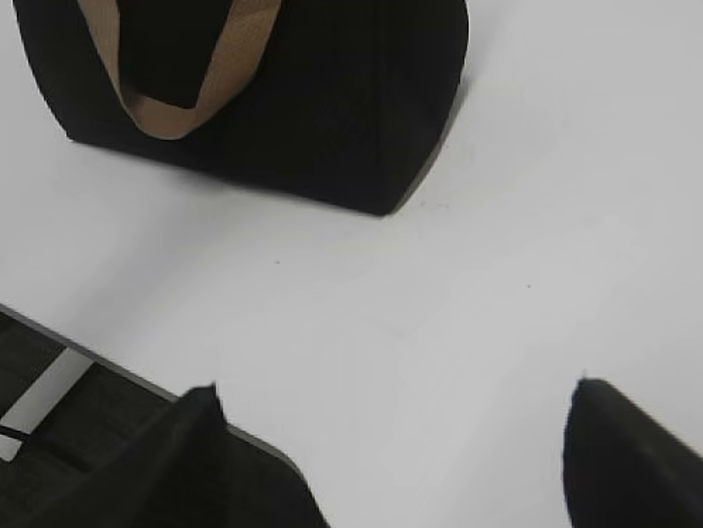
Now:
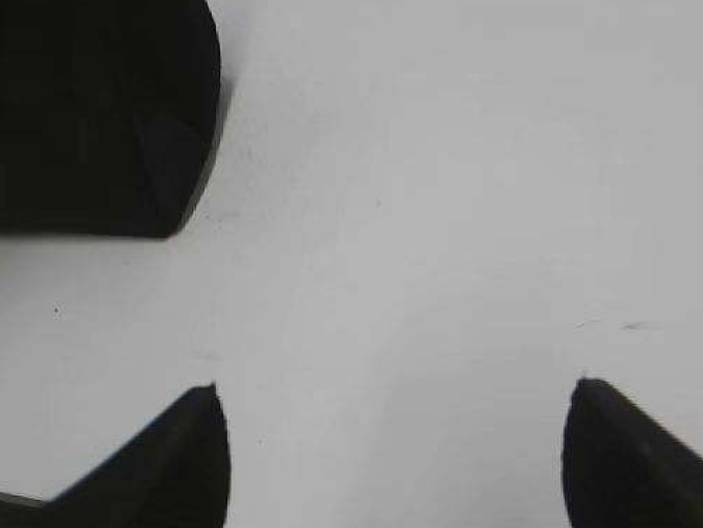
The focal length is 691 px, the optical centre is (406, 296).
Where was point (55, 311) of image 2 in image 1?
[277, 263]
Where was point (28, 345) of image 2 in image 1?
[249, 288]
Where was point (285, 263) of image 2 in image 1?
[487, 262]
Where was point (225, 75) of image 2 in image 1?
[465, 74]
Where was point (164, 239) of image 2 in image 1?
[380, 218]
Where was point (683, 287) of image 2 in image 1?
out of view
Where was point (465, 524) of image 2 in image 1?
out of view
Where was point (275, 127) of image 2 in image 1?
[503, 130]
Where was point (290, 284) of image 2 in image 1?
[487, 283]
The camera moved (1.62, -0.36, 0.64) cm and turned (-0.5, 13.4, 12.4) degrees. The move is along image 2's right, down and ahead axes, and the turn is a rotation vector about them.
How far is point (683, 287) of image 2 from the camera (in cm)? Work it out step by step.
In image 1: out of view, so can't triangulate
Estimated depth ~ 39.6 cm
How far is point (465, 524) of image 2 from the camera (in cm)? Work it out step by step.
In image 1: out of view, so can't triangulate
Estimated depth ~ 32.4 cm
